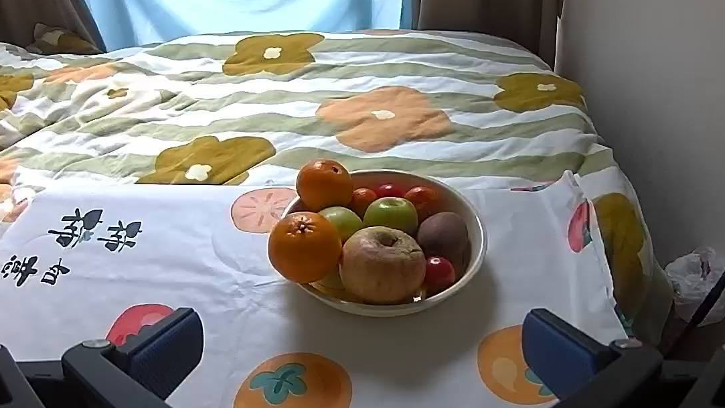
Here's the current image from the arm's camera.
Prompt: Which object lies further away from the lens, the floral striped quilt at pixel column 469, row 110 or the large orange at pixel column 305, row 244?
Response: The floral striped quilt.

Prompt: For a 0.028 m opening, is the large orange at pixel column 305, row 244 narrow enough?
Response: No.

